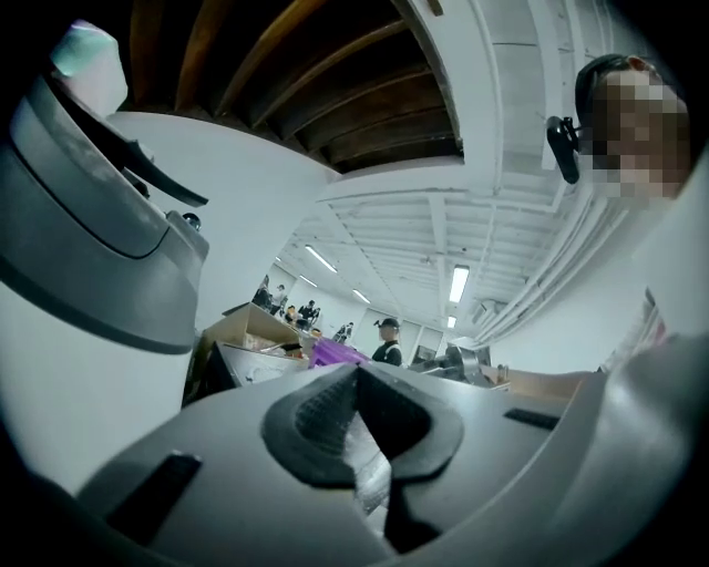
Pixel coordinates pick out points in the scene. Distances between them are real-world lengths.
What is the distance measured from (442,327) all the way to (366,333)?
242.7 centimetres

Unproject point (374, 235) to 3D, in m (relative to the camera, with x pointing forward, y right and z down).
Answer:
(2.729, 0.324, -0.761)

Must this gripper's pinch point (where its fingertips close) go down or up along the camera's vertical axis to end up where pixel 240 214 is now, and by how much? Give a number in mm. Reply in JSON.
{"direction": "up", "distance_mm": 557}

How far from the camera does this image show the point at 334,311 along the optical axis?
5.118m

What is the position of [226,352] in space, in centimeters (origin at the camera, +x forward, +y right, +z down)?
(36.1, -34.6, 19.4)

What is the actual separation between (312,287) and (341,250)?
205.7 cm

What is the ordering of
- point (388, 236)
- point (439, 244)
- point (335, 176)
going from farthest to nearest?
point (388, 236)
point (439, 244)
point (335, 176)

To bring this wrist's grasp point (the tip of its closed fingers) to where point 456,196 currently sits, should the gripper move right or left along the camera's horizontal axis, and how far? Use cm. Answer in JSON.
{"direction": "right", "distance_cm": 82.8}

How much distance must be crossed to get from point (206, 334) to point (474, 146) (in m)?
2.077

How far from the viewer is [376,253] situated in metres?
3.225

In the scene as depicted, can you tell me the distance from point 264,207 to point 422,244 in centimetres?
210.7

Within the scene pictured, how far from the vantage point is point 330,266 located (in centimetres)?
428.9

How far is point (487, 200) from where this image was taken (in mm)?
1004

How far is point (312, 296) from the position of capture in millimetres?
5075

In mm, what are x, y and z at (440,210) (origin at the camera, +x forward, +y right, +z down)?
(1510, 854, -705)

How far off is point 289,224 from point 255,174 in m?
0.530

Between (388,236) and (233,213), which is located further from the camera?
(388,236)

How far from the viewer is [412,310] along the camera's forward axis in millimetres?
5010

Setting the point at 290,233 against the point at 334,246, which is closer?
the point at 290,233

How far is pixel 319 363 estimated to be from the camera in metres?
0.342

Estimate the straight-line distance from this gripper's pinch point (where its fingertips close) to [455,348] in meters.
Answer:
0.251

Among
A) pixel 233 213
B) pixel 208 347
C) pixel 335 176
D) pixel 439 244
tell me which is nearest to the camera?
pixel 208 347

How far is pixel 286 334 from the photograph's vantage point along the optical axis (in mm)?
1134

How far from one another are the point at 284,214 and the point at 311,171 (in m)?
0.521

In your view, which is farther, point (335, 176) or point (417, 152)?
point (335, 176)

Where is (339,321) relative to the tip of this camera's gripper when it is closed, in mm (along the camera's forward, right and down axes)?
(4917, -503, 1213)

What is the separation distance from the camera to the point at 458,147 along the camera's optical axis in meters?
0.878
